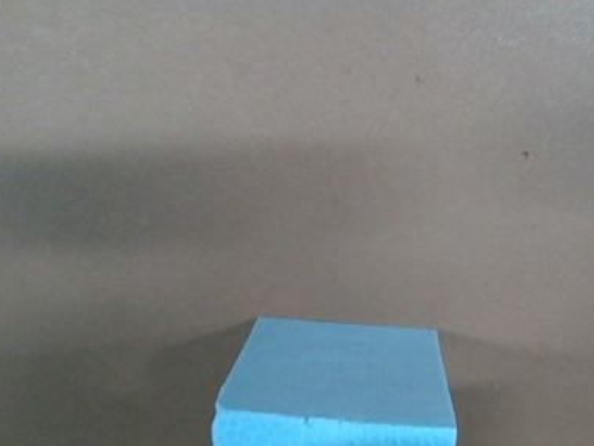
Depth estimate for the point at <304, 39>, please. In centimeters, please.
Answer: Looks like 18.3 centimeters.
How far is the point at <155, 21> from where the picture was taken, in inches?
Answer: I'd estimate 7.4 inches.
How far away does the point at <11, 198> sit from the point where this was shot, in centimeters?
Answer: Maybe 20.5 centimeters.
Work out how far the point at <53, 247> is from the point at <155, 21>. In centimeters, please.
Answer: Best guess: 7.9 centimeters.
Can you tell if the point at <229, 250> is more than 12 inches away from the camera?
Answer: nope
